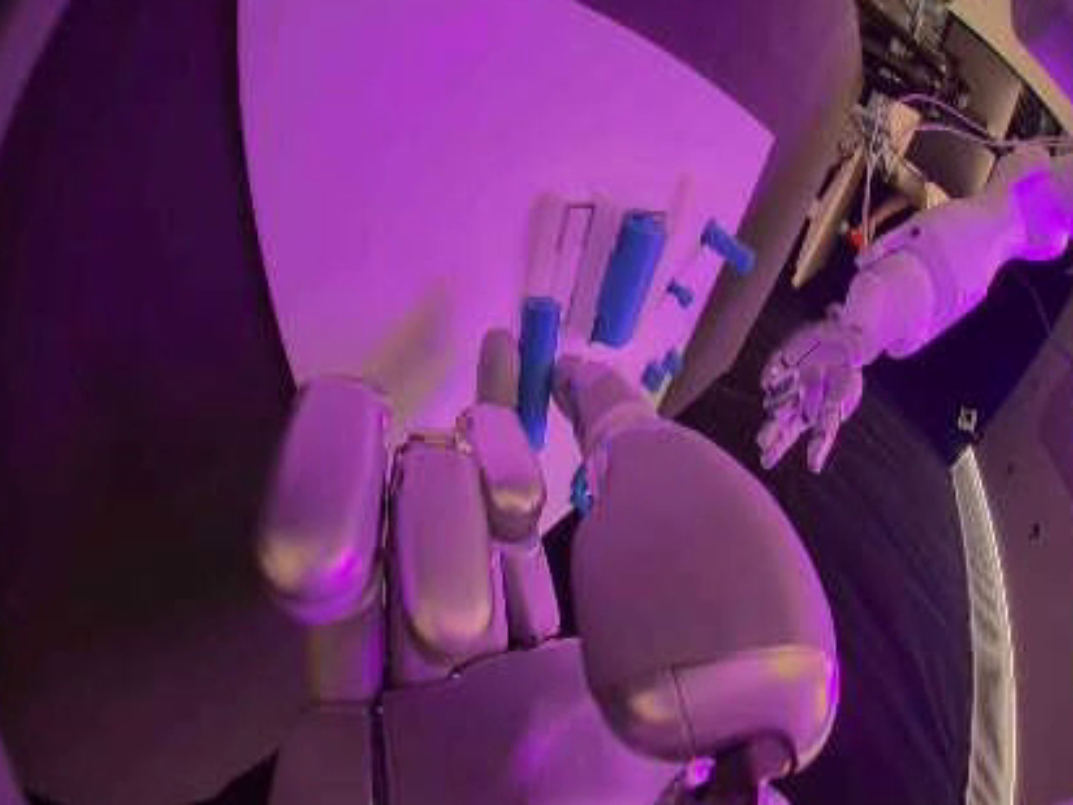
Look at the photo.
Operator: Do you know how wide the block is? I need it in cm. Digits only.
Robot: 2.5
